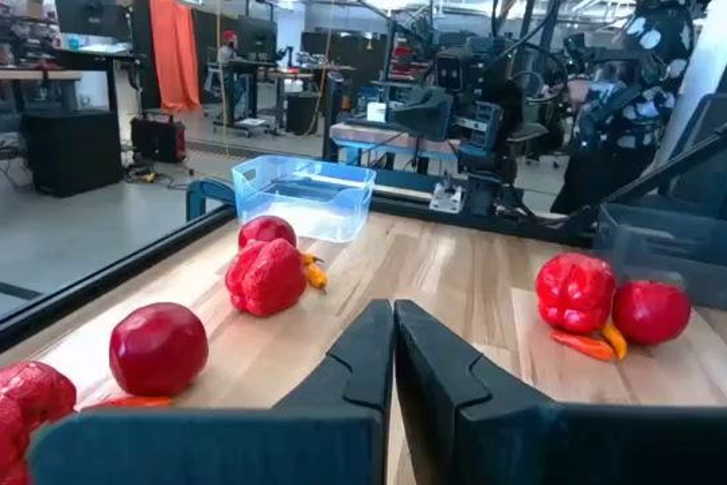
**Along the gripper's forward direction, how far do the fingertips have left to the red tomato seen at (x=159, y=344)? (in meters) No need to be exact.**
Looks like 0.16 m.

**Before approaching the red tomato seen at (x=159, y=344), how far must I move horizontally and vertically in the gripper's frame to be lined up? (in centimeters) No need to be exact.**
The gripper should go 14 cm to the left and 11 cm down.

